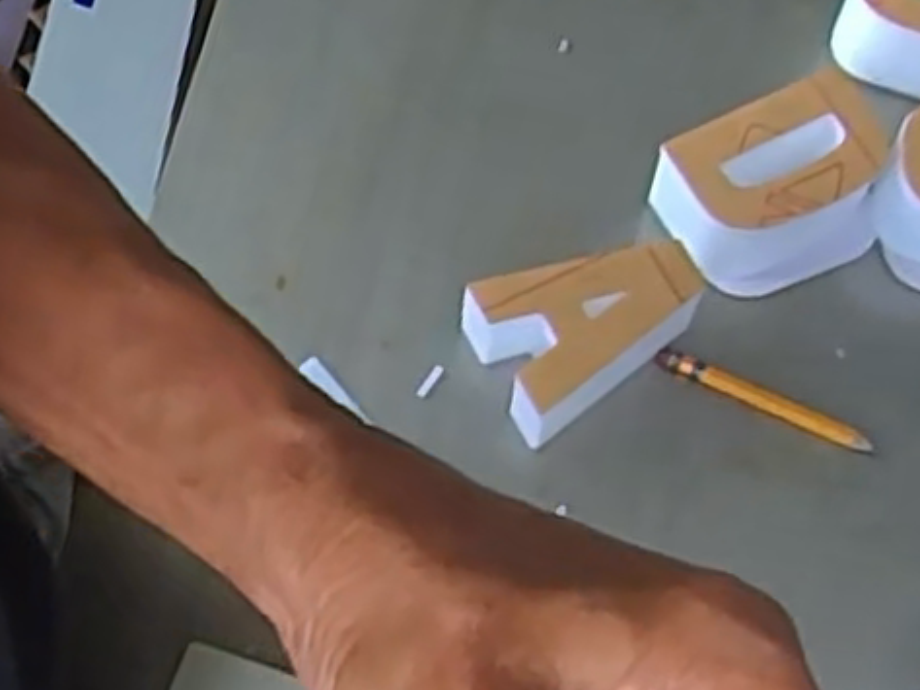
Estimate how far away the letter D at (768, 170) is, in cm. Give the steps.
Edge pixels: (664, 229), (883, 128)
Real span parallel to the image plane ≈ 9.8 cm
Span in the image = sqrt((883 - 664)^2 + (229 - 128)^2) = 241 px
Focal length ≈ 1300 px
Depth = focal length * real span / span in the image = 1300 * 9.8 / 241 = 52.9 cm
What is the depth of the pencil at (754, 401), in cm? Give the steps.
Edge pixels: (659, 353), (872, 448)
Real span parallel to the image plane ≈ 9.3 cm
Span in the image = sqrt((872 - 659)^2 + (448 - 353)^2) = 233 px
Depth = focal length * real span / span in the image = 1300 * 9.3 / 233 = 51.9 cm
